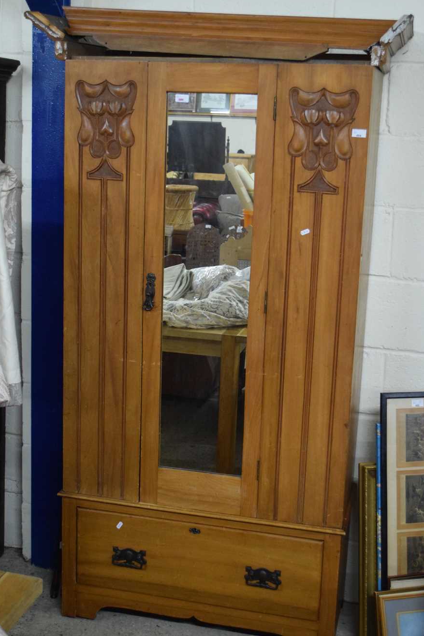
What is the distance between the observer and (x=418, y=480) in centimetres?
238

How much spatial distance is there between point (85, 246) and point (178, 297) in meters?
0.33

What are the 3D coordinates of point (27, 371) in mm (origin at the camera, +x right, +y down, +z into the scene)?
(-700, 204, 2775)

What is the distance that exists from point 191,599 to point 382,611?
0.61 meters

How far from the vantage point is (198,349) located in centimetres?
223

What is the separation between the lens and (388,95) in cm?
237

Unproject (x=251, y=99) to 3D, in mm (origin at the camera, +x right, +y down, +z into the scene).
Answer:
(113, -622, 2069)

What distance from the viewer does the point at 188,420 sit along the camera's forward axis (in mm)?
2268

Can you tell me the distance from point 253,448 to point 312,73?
1116 mm

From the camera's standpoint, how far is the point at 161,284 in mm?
2214

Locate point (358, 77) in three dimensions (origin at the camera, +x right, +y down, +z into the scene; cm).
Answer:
(41, -66, 201)

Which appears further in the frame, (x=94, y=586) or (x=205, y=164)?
(x=94, y=586)

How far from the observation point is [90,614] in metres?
2.50

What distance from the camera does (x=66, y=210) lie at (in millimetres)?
2236

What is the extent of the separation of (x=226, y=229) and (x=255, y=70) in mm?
452

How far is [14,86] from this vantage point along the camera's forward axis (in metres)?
2.61

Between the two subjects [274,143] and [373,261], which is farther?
[373,261]

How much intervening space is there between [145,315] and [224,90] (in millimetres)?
702

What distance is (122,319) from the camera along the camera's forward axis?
2.26 meters

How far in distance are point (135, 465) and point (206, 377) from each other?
38 cm
